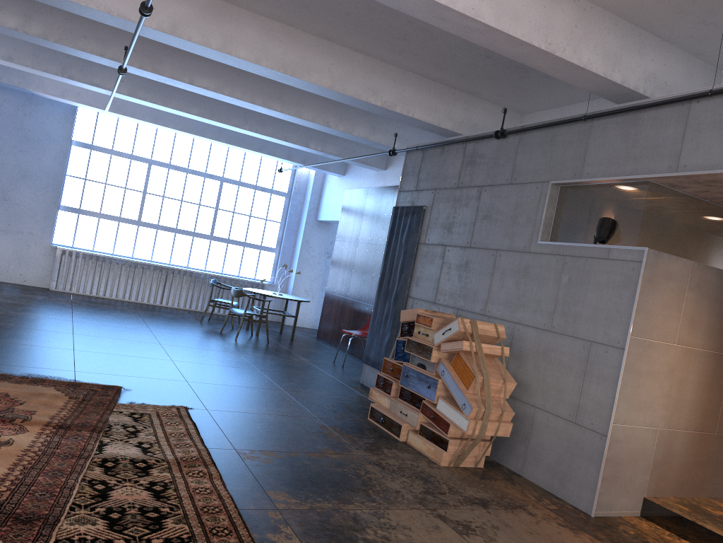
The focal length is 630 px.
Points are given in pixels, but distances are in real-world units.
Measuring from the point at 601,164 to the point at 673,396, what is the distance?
6.76 ft

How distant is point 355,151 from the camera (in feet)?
37.1

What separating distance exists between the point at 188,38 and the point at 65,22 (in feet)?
7.15

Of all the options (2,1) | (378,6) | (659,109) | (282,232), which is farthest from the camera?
(282,232)

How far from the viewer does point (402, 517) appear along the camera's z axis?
4113mm

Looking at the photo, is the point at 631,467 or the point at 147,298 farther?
the point at 147,298

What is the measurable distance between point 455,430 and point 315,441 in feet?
4.03

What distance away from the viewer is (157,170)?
43.5ft

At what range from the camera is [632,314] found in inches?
192

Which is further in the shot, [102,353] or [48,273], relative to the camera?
[48,273]

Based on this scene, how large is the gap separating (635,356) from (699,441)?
3.87 feet

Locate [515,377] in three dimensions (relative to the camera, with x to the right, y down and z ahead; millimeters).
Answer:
(1210, 882, 5956)

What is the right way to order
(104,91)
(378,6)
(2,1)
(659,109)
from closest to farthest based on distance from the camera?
(659,109) → (378,6) → (2,1) → (104,91)

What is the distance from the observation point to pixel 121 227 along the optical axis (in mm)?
13063

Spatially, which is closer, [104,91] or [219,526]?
[219,526]

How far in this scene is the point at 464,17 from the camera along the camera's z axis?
4501mm

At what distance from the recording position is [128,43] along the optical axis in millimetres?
7680

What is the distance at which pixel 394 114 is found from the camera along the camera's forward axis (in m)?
7.52

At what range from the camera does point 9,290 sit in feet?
36.5

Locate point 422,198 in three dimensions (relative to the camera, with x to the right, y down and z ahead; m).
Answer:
(0.45, -1.12, 8.11)

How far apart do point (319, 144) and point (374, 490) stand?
767cm

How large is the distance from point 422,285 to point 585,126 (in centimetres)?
286

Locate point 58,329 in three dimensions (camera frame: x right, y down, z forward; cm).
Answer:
(-437, 59, 830)
